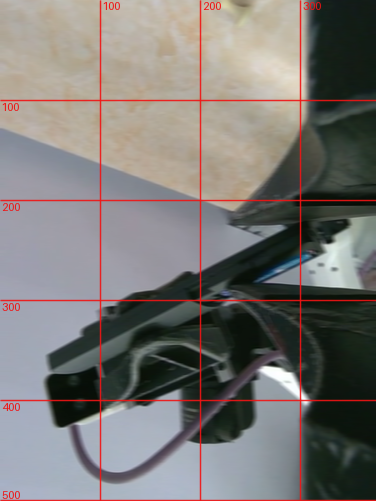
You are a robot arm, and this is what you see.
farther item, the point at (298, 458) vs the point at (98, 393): The point at (298, 458).
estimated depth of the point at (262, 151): 565 mm.
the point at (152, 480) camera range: 607 mm.
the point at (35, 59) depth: 496 mm.
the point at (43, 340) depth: 628 mm.
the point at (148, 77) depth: 480 mm.
